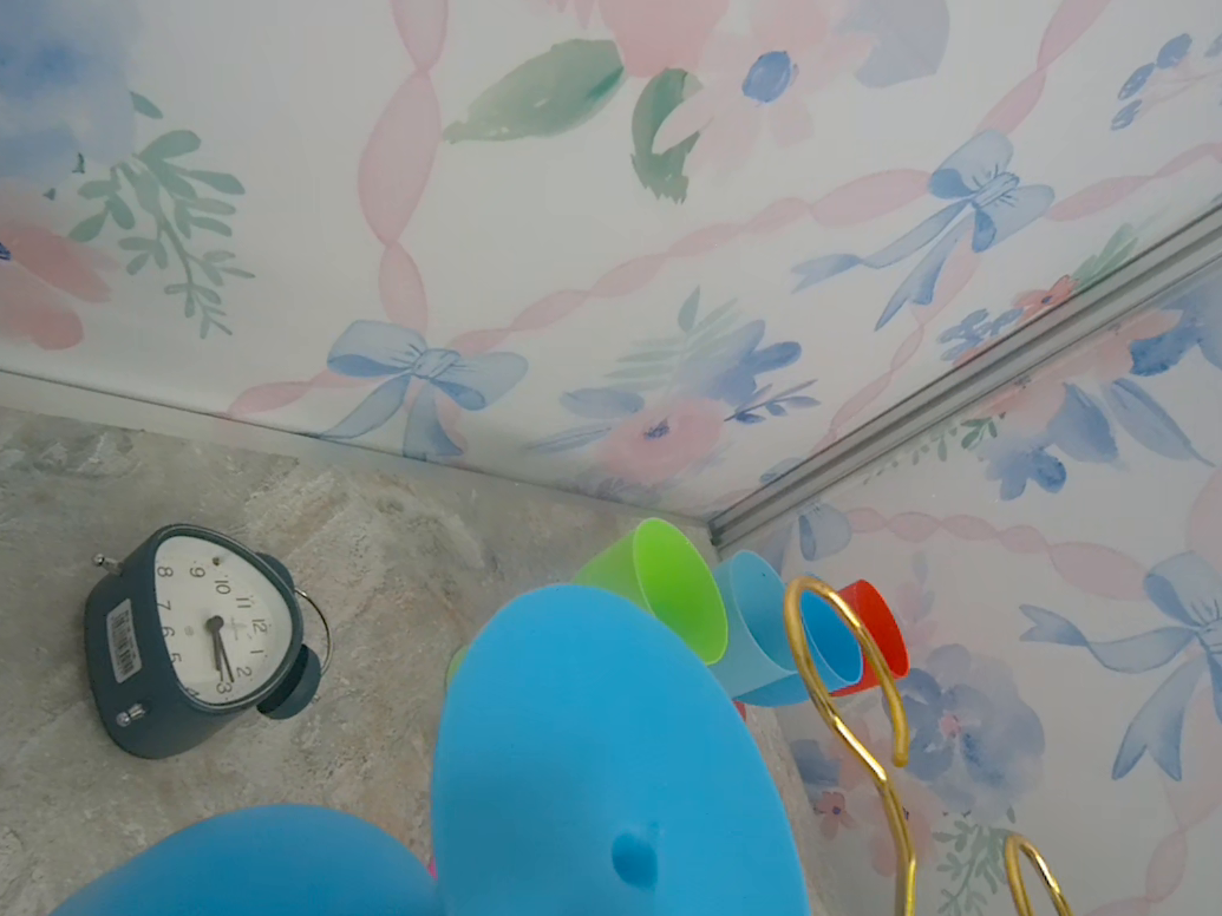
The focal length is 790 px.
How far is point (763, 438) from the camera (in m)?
0.802
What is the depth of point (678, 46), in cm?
38.2
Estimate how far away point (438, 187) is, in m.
0.406
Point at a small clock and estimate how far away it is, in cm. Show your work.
Location: (202, 652)
Edges: (158, 531), (221, 724)
Size in pixels = sqrt((221 - 158)^2 + (724 - 531)^2) = 203 px
Physical size: about 8.5 cm
Depth = focal length * physical size / size in pixels = 790 * 8.5 / 203 = 33.1 cm
